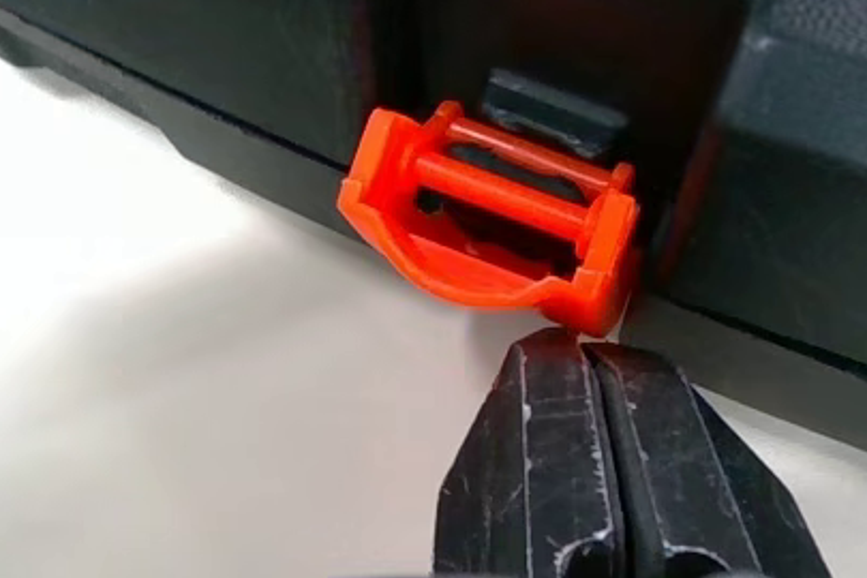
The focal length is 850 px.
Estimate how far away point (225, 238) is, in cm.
12.6
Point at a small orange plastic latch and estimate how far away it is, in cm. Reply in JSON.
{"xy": [412, 195], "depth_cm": 8.1}
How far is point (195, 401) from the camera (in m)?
0.114
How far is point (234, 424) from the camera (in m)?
0.113
